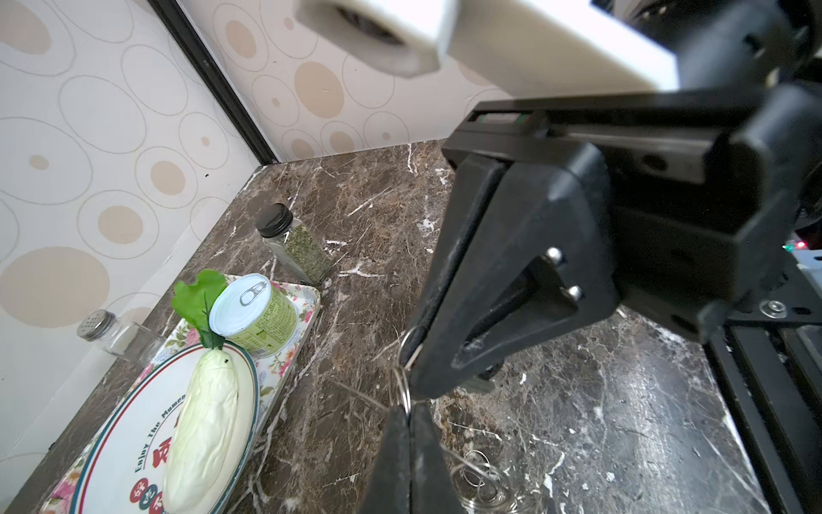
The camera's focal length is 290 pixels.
How far forward until the jaws are level with the herb jar? (in meters) Roughly is fine. Leave out the unit. 0.26
Does the end effector need a leftward or rightward shift to align with the herb jar? left
